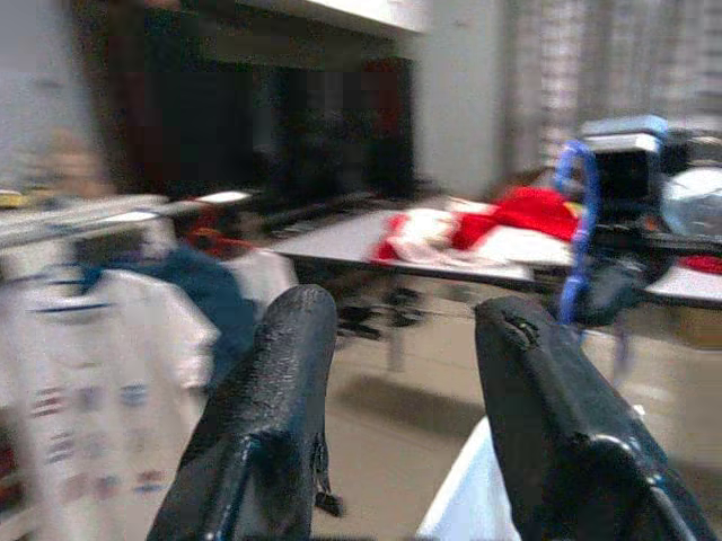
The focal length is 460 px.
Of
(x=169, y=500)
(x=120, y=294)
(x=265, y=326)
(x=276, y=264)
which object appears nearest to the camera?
(x=169, y=500)

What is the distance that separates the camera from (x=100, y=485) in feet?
2.98

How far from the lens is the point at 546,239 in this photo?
107.7 centimetres

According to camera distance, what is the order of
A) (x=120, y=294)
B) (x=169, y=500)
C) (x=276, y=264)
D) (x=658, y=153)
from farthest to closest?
1. (x=276, y=264)
2. (x=120, y=294)
3. (x=658, y=153)
4. (x=169, y=500)

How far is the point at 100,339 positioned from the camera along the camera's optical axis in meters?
0.85

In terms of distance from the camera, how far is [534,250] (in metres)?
1.03

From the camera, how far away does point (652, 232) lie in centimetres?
26.8

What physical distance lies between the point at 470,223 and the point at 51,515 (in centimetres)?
106.3

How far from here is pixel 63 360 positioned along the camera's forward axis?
2.776 feet

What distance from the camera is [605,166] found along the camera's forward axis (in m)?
0.26

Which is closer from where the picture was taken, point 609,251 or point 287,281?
point 609,251

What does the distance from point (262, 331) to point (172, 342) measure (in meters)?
0.87

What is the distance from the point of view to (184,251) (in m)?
0.93

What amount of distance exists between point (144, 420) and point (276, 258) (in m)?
0.44

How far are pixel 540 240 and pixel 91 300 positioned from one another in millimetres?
951

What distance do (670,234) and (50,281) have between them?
94.0 centimetres

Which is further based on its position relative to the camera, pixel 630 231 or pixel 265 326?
pixel 630 231

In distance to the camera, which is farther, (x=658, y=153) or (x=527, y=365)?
(x=658, y=153)

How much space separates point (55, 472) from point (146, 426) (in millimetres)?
177

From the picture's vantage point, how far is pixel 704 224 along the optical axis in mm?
285

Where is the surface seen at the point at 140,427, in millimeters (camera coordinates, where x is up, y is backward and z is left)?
(-306, -892, 445)

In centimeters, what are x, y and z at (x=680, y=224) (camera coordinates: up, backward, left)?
(3.0, -28.4, -19.5)

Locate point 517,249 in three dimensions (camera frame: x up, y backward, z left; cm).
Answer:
(5.1, -104.3, -34.2)
